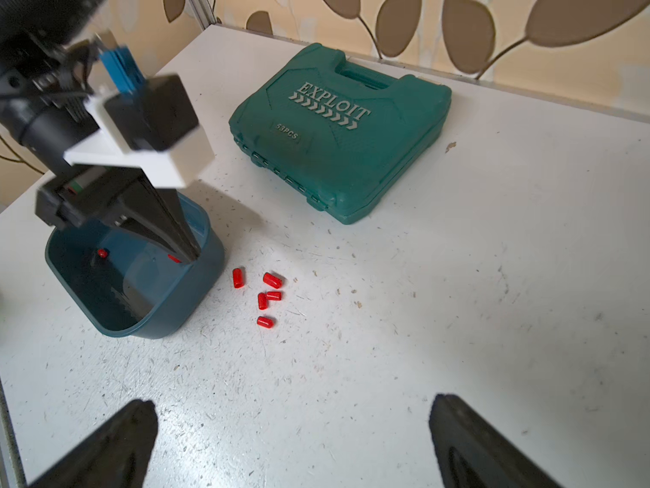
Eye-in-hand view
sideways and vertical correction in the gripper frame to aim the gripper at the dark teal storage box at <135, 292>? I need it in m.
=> 0.209 m left, 0.133 m down
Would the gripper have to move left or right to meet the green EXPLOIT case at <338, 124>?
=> right
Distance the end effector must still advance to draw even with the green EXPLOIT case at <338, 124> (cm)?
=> 31.7 cm
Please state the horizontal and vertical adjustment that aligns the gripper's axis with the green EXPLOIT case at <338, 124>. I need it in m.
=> 0.061 m right, 0.062 m up
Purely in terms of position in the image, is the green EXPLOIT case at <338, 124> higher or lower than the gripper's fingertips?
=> higher
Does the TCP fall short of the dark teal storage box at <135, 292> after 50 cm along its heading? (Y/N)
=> N
